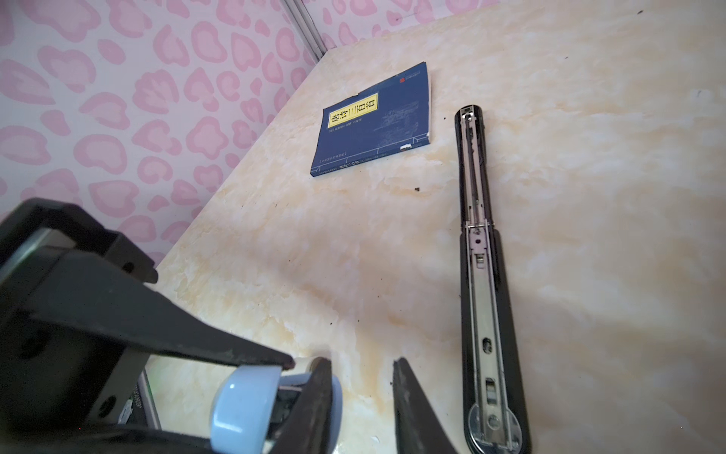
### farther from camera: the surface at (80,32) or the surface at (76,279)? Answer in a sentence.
Of the surface at (80,32) and the surface at (76,279), the camera is farther from the surface at (80,32).

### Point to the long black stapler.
(481,275)

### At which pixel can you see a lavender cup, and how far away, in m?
I'd need a view that shows the lavender cup, and this one doesn't.

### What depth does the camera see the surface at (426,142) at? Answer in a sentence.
The surface at (426,142) sits 0.311 m from the camera.

